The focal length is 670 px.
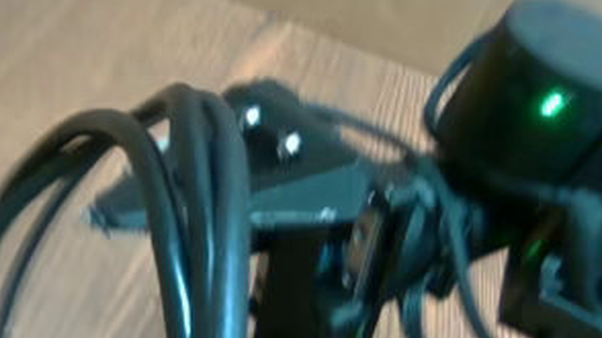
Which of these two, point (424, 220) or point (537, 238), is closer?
point (424, 220)

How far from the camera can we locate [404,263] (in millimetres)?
255

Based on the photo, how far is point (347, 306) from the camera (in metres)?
0.245

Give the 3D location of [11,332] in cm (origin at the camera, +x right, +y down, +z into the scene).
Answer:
(-20.5, 11.6, 44.8)

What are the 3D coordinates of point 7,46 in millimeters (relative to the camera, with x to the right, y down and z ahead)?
(-305, -128, 661)

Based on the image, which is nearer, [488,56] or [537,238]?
[488,56]

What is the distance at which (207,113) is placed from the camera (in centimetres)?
9.4

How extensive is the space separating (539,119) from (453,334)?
1.215 feet

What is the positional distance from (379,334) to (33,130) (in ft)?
1.171

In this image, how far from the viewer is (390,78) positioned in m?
0.839

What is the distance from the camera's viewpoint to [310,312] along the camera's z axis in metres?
0.250

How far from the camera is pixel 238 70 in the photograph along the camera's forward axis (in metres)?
0.757

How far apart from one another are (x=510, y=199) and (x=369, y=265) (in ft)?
0.234

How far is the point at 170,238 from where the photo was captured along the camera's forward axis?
0.266 ft

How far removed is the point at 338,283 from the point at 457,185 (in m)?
0.068

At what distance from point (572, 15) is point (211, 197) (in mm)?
225

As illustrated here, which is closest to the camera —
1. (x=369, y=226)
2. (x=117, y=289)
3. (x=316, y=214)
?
(x=316, y=214)

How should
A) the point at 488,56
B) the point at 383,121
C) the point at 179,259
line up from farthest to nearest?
1. the point at 383,121
2. the point at 488,56
3. the point at 179,259

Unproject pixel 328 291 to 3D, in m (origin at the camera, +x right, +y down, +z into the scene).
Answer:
(0.009, 0.045, 0.247)

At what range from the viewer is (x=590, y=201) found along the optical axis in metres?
0.271

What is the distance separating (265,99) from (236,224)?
151 millimetres

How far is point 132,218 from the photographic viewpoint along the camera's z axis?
0.187 meters

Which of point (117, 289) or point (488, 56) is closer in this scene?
point (488, 56)
